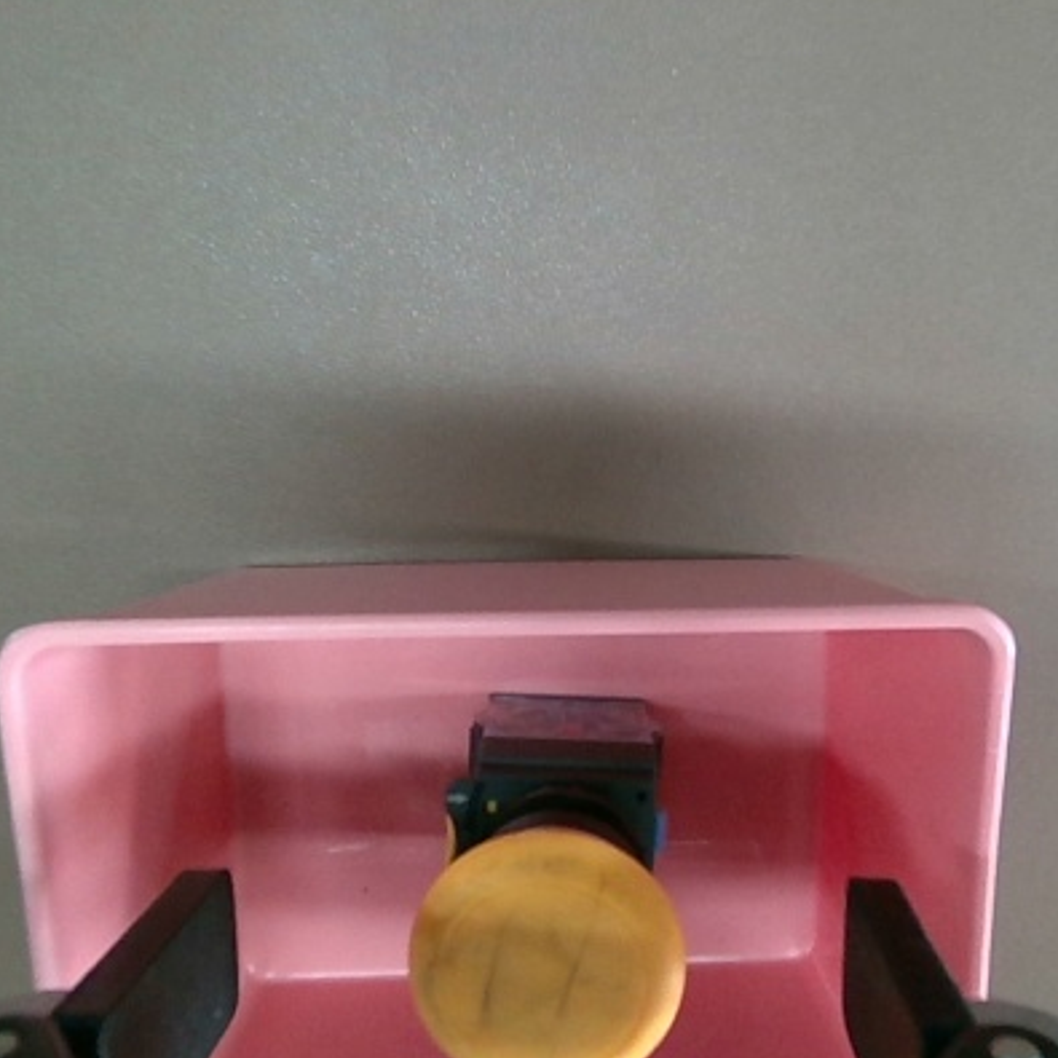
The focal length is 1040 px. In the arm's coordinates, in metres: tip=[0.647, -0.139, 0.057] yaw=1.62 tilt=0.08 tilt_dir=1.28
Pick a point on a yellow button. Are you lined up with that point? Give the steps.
Yellow button: at (547, 952)
Spot straight below the gripper: (549, 903)
Error right in the picture ~ -0.001 m
Error up in the picture ~ 0.005 m (measured parallel to the ground, though from here the point appears below the landing spot)
Picture right, in the arm's axes = (cos(yaw), sin(yaw)) = (cos(1.62), sin(1.62)) = (-0.049, 0.999)
Picture up, in the arm's axes = (-sin(yaw), cos(yaw)) = (-0.999, -0.049)
Move = error right * picture right + error up * picture up = -0.001 * (-0.049, 0.999) + 0.005 * (-0.999, -0.049) = (-0.005, -0.001) m
Target = tip + move = (0.647, -0.139) + (-0.005, -0.001) = (0.642, -0.140) m
Distance to move = sqrt((-0.005)**2 + (-0.001)**2) = 0.005 m
Lined up (within 0.02 m)? 0.005 < 0.02, so yes
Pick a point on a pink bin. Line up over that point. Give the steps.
Pink bin: at (933, 711)
Spot straight below the gripper: (549, 903)
Error right in the picture ~ 0.065 m
Error up in the picture ~ 0.026 m
Picture right, in the arm's axes = (cos(yaw), sin(yaw)) = (cos(1.62), sin(1.62)) = (-0.049, 0.999)
Picture up, in the arm's axes = (-sin(yaw), cos(yaw)) = (-0.999, -0.049)
Move = error right * picture right + error up * picture up = 0.065 * (-0.049, 0.999) + 0.026 * (-0.999, -0.049) = (-0.029, 0.064) m
Target = tip + move = (0.647, -0.139) + (-0.029, 0.064) = (0.618, -0.075) m
Distance to move = sqrt((-0.029)**2 + 0.064**2) = 0.070 m
Lined up already (within 0.02 m)? 0.070 >= 0.02, so no
